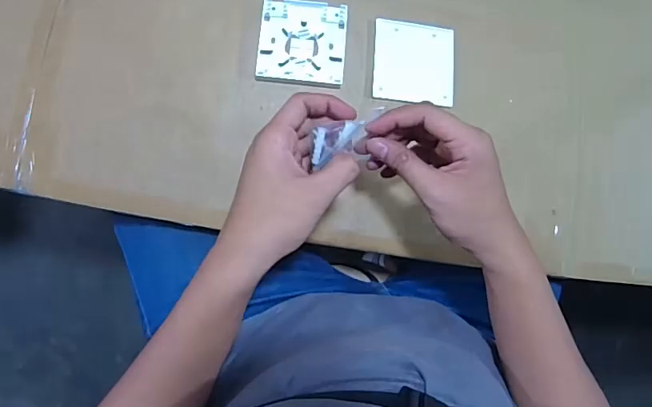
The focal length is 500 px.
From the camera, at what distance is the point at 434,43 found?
49.6cm

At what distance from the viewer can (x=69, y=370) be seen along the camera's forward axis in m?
1.125

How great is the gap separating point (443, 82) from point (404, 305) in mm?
230

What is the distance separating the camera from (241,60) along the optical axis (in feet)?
1.576

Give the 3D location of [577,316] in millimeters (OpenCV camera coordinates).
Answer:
(837, 377, 1450)

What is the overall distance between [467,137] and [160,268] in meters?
0.345

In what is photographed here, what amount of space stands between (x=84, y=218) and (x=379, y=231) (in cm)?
90.8

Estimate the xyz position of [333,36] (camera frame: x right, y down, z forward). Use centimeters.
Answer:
(1.0, -17.1, 48.7)

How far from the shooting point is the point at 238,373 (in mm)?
395

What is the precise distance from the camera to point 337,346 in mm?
387

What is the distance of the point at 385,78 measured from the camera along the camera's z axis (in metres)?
0.491

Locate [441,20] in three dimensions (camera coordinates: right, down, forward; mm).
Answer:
(129, -196, 500)

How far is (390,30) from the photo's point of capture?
49.3 centimetres

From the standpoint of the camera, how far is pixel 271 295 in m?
0.490

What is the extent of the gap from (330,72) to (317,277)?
214 mm

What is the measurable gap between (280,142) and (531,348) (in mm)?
267

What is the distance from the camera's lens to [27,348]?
1.125 m
